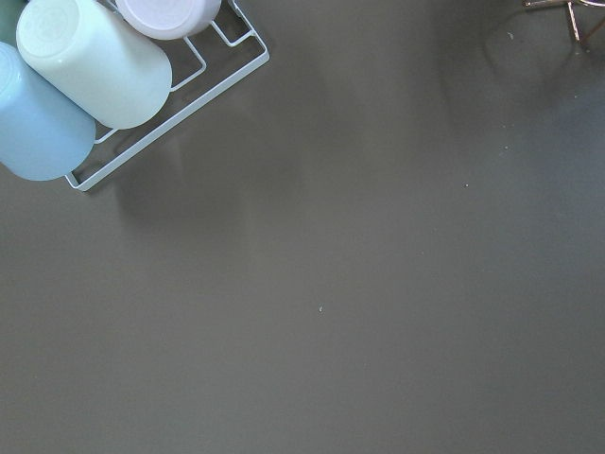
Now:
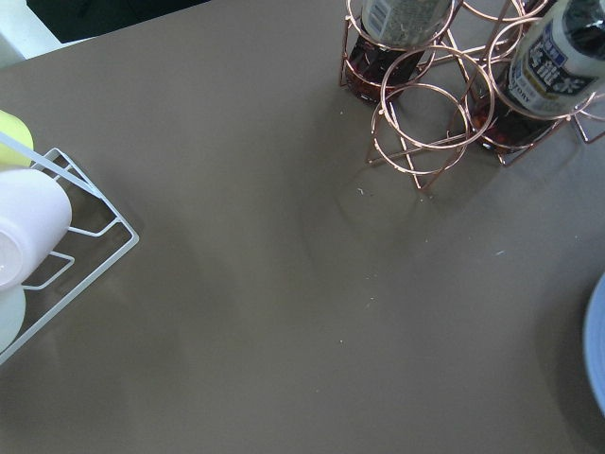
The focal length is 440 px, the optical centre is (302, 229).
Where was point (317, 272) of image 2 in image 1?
[450, 114]
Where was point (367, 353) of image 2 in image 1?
[491, 201]
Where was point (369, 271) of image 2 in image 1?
[506, 120]
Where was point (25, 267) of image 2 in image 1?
[192, 18]
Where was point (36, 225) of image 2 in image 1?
out of view
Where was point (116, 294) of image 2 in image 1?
[242, 109]
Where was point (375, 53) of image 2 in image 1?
out of view
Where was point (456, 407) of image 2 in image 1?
[577, 267]
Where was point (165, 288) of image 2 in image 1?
[291, 110]
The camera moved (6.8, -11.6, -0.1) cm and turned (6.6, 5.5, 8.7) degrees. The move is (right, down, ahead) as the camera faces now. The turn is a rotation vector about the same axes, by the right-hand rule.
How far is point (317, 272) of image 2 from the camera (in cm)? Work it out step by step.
In image 1: (450, 114)
Lens distortion: small
With the camera's turn undone = (450, 114) rotated by (-6.6, -5.5, -8.7) degrees = (387, 152)
Parallax in y = 152 - 272 = -120 px
Pixels from centre = 152 - 229 = -77 px
Depth = (focal length * move down - pixels from centre * move ahead) / parallax = (440 * (-11.6) - (-77) * (-0.1)) / (-120) = (-5104 - 7.7) / (-120) = -5111.7 / (-120) = 42.6 cm
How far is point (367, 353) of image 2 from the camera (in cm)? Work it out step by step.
In image 1: (491, 201)
Lens distortion: small
With the camera's turn undone = (491, 201) rotated by (-6.6, -5.5, -8.7) degrees = (440, 228)
Parallax in y = 228 - 353 = -125 px
Pixels from centre = 228 - 229 = -1 px
Depth = (focal length * move down - pixels from centre * move ahead) / parallax = (440 * (-11.6) - (-1) * (-0.1)) / (-125) = (-5104 - 0.1) / (-125) = -5104.1 / (-125) = 40.8 cm
